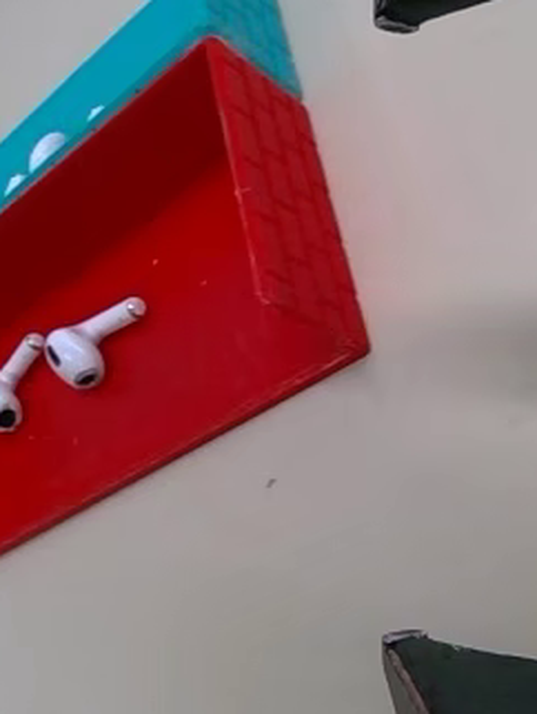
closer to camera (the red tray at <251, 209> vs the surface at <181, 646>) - the red tray at <251, 209>
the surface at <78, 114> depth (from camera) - 30.0 cm
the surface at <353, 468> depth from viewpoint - 18.7 cm
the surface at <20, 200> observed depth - 24.7 cm
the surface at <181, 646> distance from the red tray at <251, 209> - 10.3 cm
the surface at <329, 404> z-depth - 19.7 cm
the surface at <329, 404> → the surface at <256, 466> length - 2.4 cm
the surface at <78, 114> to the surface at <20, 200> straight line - 6.5 cm
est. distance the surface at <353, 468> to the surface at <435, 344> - 3.2 cm
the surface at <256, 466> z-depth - 20.7 cm
